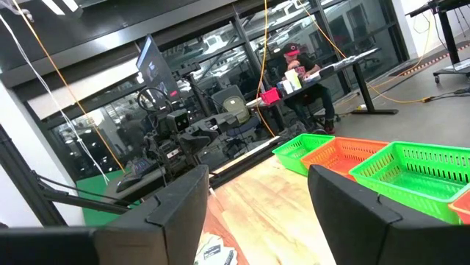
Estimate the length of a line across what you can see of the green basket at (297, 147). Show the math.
Real size ≈ 12.0 cm
Edges: (286, 168), (311, 134)
Apparent size = √((311 − 286)² + (168 − 134)²) = 42 px
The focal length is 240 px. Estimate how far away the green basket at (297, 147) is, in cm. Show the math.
Depth = focal length × real size ÷ apparent size = 240 × 12.0 ÷ 42 = 68.6 cm
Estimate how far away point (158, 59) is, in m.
1.675
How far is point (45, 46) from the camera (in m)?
2.616
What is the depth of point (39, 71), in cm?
261.5
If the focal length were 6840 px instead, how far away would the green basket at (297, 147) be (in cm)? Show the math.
Depth = focal length × real size ÷ apparent size = 6840 × 12.0 ÷ 42 = 1954.3 cm
